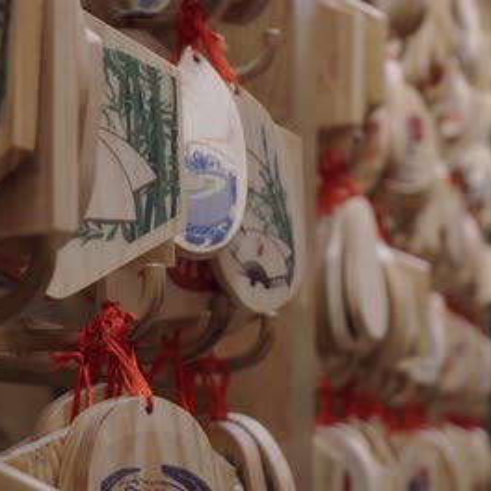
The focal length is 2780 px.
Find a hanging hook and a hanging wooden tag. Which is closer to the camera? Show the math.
Hanging hook: pixel (0, 304), depth ≈ 108.1 cm
Hanging wooden tag: pixel (127, 168), depth ≈ 120.5 cm
Depths: 108.1 < 120.5
Answer: hanging hook
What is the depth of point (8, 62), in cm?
100.4
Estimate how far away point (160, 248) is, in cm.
126.1
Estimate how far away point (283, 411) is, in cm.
165.9
